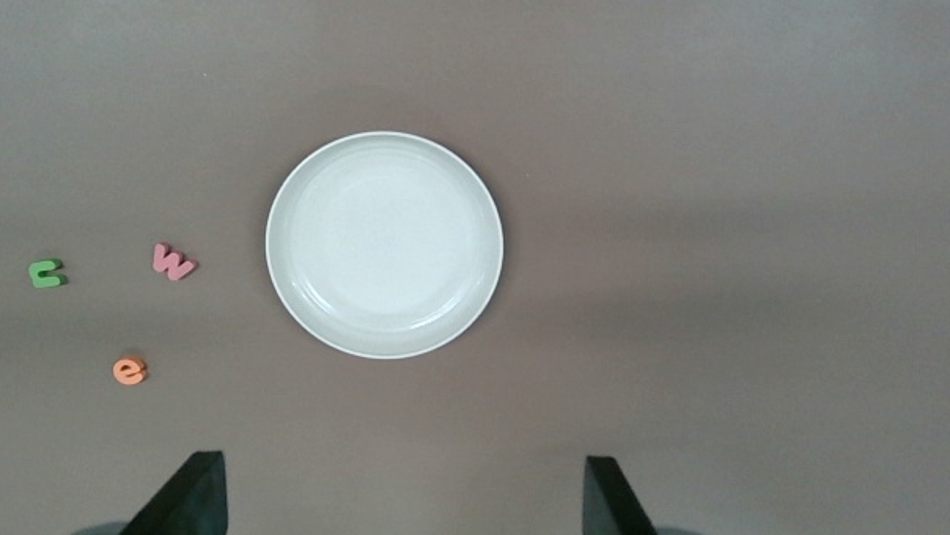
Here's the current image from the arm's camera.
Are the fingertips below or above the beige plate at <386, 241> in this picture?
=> Below
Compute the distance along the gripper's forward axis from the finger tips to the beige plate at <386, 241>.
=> 36.9 centimeters
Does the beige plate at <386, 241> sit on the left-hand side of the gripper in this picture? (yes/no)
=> Yes
